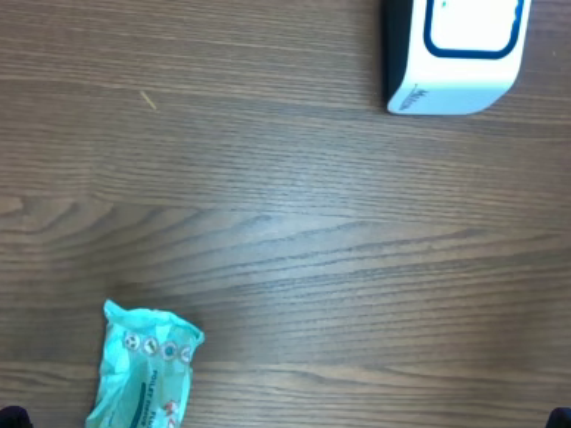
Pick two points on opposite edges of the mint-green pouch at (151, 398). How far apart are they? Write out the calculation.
Physical size ≈ 6.6 cm
Edge pixels: (98, 388), (186, 406)
Size in the image = √((186 − 98)² + (406 − 388)²) = 90 px
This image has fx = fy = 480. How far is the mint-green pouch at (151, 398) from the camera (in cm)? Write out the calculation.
Depth = focal length × physical size / size in the image = 480 × 6.6 / 90 = 35.2 cm
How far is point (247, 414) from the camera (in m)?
0.383
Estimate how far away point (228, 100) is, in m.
0.380
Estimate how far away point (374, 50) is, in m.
0.398
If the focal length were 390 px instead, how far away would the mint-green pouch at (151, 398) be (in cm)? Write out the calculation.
Depth = focal length × physical size / size in the image = 390 × 6.6 / 90 = 28.6 cm
